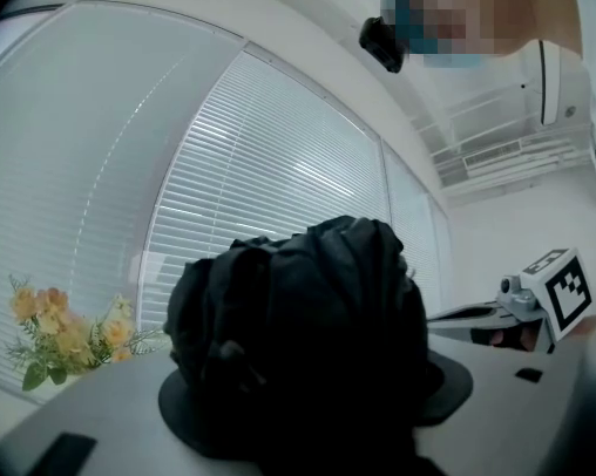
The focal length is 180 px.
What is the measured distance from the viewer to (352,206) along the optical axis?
815 millimetres

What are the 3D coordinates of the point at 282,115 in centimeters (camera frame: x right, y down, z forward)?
(-7.8, -51.9, 67.9)

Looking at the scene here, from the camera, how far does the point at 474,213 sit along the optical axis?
198.8 centimetres

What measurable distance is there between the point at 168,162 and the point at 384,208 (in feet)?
3.455

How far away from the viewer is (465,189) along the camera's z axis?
201.5 cm

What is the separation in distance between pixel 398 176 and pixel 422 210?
0.519 m

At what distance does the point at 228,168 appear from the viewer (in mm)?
516

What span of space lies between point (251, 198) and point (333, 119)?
74.1 cm

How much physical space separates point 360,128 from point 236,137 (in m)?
0.908

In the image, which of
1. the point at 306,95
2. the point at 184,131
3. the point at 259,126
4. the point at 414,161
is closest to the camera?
the point at 184,131

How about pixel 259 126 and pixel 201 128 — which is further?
pixel 259 126

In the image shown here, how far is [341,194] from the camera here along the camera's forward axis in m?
0.790

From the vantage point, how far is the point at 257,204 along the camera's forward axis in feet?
1.800

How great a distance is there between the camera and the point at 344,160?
0.863 m

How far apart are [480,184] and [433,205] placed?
1111 millimetres

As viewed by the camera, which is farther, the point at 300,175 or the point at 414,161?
the point at 414,161

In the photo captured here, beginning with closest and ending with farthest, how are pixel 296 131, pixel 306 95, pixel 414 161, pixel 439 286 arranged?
pixel 296 131 < pixel 306 95 < pixel 439 286 < pixel 414 161

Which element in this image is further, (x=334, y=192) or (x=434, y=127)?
(x=434, y=127)

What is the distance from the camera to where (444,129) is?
1854 millimetres

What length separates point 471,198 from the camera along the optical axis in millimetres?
2074

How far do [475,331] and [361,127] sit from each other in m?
1.332

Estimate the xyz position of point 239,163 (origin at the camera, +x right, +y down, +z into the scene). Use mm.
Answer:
(-187, -236, 540)

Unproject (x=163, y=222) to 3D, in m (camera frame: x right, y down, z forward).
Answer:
(-0.333, -0.042, 0.394)
